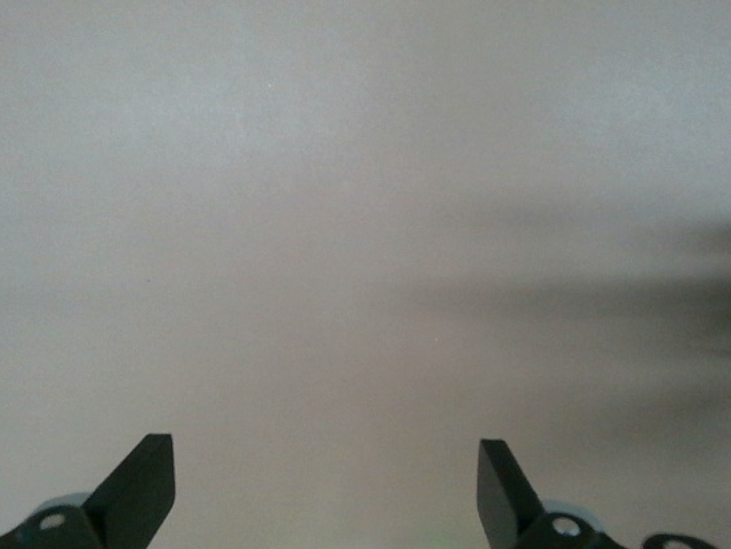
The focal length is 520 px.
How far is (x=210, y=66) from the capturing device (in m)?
0.56

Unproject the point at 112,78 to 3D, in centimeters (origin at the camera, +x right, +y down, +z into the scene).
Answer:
(-28.4, -22.0, 57.1)

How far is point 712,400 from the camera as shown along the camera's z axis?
2.059 feet

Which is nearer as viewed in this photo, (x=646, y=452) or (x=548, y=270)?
(x=548, y=270)

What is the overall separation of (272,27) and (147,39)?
14.0 cm

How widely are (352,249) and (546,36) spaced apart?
0.31 m

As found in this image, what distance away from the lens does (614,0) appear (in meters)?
0.53

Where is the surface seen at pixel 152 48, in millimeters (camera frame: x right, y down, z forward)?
(-235, -249, 562)

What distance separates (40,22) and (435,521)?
765 mm

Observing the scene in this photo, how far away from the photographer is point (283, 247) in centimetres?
60.7

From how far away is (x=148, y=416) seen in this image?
26.17 inches

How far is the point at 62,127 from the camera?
1.922 feet

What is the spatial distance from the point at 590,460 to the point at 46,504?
0.73 meters

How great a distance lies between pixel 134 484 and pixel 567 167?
1.825ft

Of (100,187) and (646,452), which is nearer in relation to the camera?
(100,187)

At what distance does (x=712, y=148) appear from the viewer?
1.845 feet

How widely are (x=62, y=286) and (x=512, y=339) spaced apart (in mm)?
554

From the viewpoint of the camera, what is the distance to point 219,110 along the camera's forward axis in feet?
1.88

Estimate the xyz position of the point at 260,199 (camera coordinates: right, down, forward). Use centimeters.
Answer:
(-12.1, -8.6, 59.5)

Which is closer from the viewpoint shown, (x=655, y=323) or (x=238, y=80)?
(x=238, y=80)

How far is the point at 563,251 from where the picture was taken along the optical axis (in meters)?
0.59
